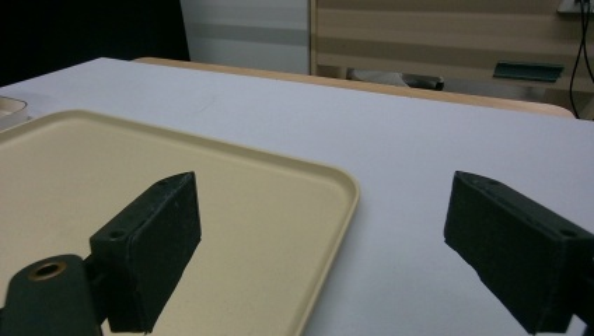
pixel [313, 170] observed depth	259 mm.
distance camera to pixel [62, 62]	1071 mm.
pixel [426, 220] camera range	216 mm.
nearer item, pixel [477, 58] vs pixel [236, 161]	Pixel [236, 161].
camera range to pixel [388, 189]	246 mm.
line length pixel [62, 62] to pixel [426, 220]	1324 mm.
